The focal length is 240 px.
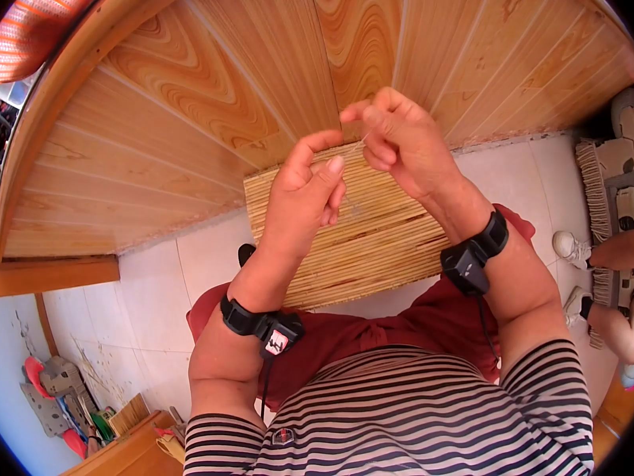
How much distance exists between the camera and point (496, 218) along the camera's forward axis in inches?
8.02

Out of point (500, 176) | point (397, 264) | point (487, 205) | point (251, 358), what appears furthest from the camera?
point (500, 176)

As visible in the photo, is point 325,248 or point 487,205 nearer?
point 487,205

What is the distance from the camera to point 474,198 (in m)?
0.202

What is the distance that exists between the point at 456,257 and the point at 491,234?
0.166 feet

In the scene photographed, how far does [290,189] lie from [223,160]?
0.319 m

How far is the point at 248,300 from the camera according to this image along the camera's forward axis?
0.807 ft

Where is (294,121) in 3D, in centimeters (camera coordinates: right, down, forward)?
(-3.6, -18.5, 35.7)

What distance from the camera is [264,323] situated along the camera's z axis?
0.862 ft

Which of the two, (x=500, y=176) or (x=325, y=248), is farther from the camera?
(x=500, y=176)

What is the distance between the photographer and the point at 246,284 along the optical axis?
9.58 inches

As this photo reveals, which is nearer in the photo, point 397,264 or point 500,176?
point 397,264

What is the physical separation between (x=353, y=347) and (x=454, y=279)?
0.255 metres

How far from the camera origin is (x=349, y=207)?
0.501 m

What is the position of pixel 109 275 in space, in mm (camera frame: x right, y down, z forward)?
(-1131, 220, 960)

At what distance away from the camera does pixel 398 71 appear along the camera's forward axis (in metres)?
0.267

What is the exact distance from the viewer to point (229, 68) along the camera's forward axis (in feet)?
0.655

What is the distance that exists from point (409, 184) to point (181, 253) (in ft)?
3.010

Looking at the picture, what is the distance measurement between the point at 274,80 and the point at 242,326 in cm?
28.9

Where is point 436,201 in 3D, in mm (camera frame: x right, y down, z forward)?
(119, -36, 219)

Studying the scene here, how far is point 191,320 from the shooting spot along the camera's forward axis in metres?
0.361

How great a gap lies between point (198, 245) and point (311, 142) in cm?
79.5

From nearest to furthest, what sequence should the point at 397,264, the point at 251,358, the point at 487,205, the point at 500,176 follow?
the point at 487,205
the point at 251,358
the point at 397,264
the point at 500,176
